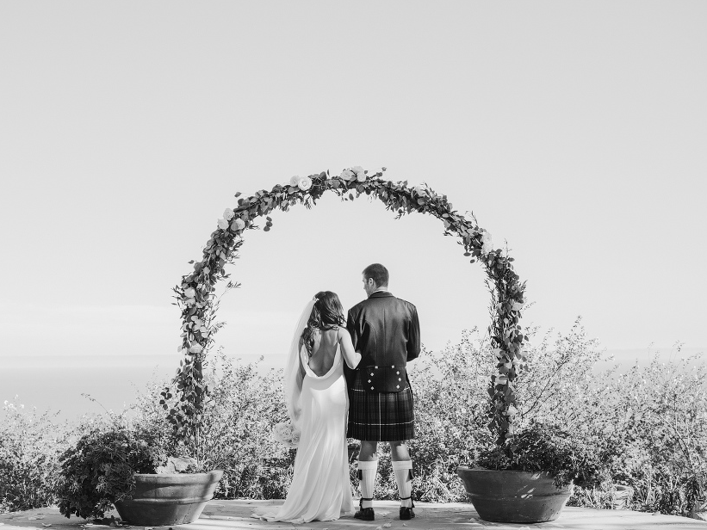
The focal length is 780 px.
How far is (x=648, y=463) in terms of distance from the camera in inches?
301

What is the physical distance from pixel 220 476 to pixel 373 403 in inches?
52.2

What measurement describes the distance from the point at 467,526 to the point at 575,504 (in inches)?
85.8

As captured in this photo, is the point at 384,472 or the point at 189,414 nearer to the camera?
the point at 189,414

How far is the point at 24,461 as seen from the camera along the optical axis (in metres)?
7.65

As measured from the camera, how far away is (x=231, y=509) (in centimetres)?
665

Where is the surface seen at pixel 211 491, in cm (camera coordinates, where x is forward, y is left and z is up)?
(600, 110, -175)

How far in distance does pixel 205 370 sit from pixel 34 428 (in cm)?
296

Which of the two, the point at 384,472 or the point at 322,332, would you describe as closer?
the point at 322,332

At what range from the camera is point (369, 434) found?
5949 millimetres

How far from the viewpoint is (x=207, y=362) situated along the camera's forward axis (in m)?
6.43

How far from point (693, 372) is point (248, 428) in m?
4.77

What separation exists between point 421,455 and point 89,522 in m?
3.43

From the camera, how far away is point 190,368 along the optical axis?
626cm

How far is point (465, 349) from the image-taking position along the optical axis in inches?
342

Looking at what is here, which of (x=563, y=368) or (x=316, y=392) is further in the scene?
(x=563, y=368)

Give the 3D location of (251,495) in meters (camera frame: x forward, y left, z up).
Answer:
(7.92, 1.05, -2.35)

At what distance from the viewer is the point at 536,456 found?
5.83 m

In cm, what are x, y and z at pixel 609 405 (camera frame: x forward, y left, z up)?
(818, -269, -148)

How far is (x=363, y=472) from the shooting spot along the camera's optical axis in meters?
5.97

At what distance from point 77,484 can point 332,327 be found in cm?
221
